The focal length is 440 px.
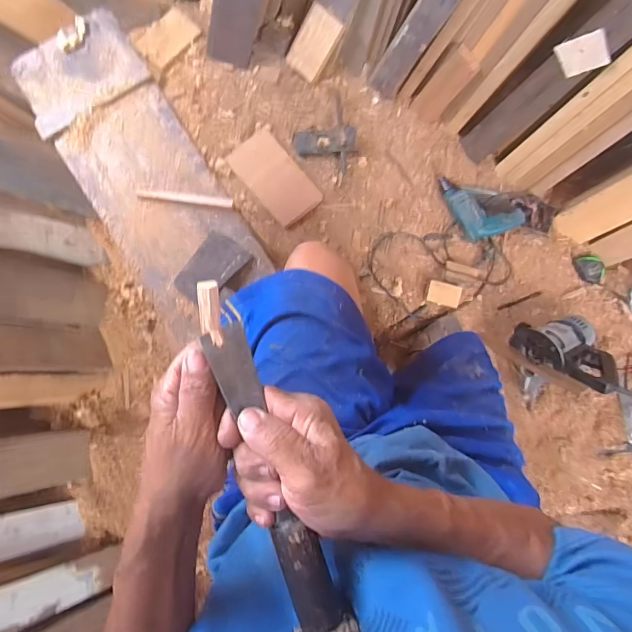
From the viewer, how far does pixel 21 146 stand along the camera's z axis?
0.982m

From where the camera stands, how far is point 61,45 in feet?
2.260

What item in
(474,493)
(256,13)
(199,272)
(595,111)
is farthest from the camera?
(256,13)

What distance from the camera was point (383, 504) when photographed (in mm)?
303

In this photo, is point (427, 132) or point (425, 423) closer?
point (425, 423)

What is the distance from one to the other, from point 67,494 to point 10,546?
159 millimetres

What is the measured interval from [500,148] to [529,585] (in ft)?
4.065

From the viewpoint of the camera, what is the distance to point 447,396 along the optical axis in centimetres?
64.1

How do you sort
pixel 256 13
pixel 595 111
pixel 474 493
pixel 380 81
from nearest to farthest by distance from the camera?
pixel 474 493 → pixel 595 111 → pixel 256 13 → pixel 380 81

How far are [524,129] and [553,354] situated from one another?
1.978ft

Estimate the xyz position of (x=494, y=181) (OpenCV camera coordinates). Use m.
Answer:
(0.533, -0.404, 1.312)

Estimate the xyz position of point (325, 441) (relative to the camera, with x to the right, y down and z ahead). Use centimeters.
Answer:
(0.6, 8.5, 29.6)

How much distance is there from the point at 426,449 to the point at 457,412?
12.0cm

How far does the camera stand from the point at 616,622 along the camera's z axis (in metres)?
0.245

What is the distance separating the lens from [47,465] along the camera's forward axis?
917 millimetres

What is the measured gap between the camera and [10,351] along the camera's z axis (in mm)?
853

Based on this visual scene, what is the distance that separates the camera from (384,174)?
4.364ft

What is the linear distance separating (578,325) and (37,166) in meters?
1.441

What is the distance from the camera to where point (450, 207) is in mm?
1286

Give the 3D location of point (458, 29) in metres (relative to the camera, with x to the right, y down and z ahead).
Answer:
(0.354, -0.710, 1.088)

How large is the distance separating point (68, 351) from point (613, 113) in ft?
4.457

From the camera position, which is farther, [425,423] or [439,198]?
[439,198]

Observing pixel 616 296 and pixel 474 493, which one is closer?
pixel 474 493
